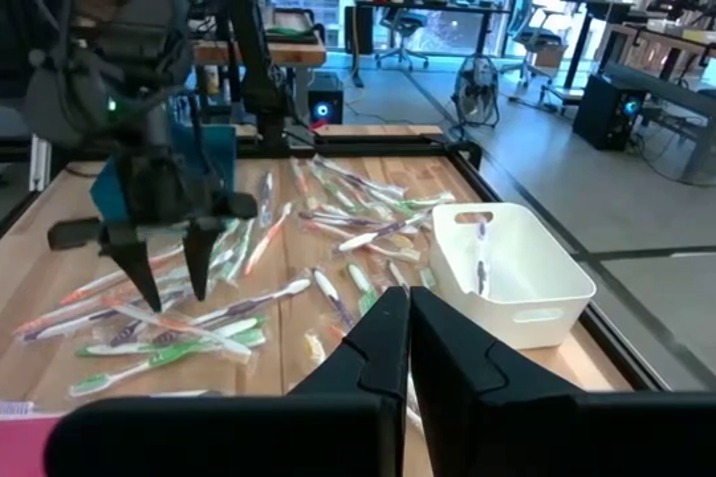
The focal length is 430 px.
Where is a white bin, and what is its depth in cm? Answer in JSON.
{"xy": [532, 305], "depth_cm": 43.2}
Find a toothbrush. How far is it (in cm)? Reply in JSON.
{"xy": [273, 232], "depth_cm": 62.2}
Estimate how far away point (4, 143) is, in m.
0.76
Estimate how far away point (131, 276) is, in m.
0.40
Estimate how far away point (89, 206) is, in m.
0.66
